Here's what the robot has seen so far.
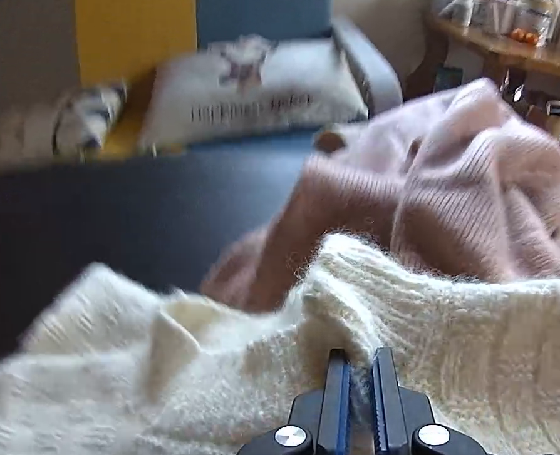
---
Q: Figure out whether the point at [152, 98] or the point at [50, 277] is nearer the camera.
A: The point at [50, 277].
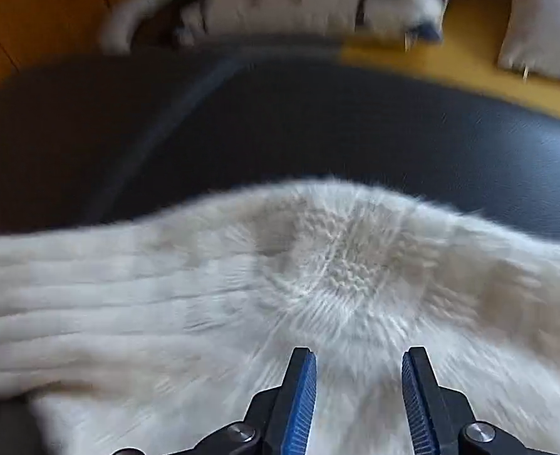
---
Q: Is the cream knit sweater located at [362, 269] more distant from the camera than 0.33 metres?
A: No.
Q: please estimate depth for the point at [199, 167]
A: 0.237 metres.
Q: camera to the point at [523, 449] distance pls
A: 0.056 metres.
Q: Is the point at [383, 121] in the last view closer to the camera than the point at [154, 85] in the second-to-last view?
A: Yes.
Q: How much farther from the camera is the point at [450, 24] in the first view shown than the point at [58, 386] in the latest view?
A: 0.870 metres.
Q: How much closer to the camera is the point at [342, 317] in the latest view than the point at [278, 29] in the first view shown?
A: 0.846 metres.
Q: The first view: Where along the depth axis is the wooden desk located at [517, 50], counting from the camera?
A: 0.855 metres.
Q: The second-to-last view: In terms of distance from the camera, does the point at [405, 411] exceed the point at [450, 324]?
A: No.
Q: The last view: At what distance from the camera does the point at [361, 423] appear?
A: 0.114 metres.
